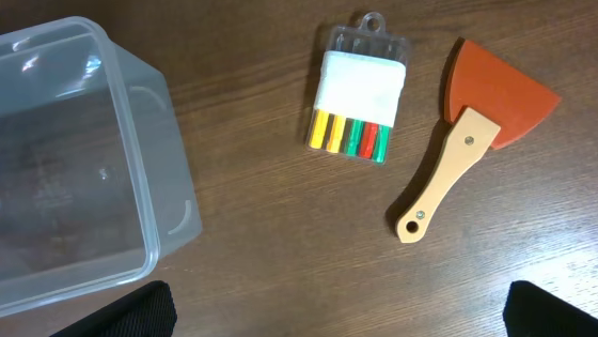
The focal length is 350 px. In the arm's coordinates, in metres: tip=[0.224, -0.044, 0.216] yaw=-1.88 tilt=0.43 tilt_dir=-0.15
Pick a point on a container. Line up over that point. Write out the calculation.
Container: at (96, 204)
Where the gripper would land: (353, 209)
Error right in the picture ≈ -0.257 m
Error up in the picture ≈ 0.000 m
Picture right, in the arm's axes = (cos(yaw), sin(yaw)) = (cos(-1.88), sin(-1.88)) = (-0.304, -0.953)
Picture up, in the arm's axes = (-sin(yaw), cos(yaw)) = (0.953, -0.304)
Move = error right × picture right + error up × picture up = -0.257 × (-0.304, -0.953) + 0.000 × (0.953, -0.304) = (0.078, 0.245) m
Goal = tip + move = (0.224, -0.044) + (0.078, 0.245) = (0.302, 0.201) m
Distance to move = √(0.078² + 0.245²) = 0.257 m
Lined up to begin with (within 0.02 m)? 0.257 ≥ 0.02, so no
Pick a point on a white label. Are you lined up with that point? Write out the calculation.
White label: at (362, 78)
Where the gripper would land: (353, 209)
Error right in the picture ≈ 0.007 m
Error up in the picture ≈ 0.115 m
Picture right, in the arm's axes = (cos(yaw), sin(yaw)) = (cos(-1.88), sin(-1.88)) = (-0.304, -0.953)
Picture up, in the arm's axes = (-sin(yaw), cos(yaw)) = (0.953, -0.304)
Move = error right × picture right + error up × picture up = 0.007 × (-0.304, -0.953) + 0.115 × (0.953, -0.304) = (0.107, -0.042) m
Goal = tip + move = (0.224, -0.044) + (0.107, -0.042) = (0.331, -0.086) m
Distance to move = √(0.107² + (-0.042)²) = 0.115 m
Lined up (within 0.02 m)? 0.115 ≥ 0.02, so no
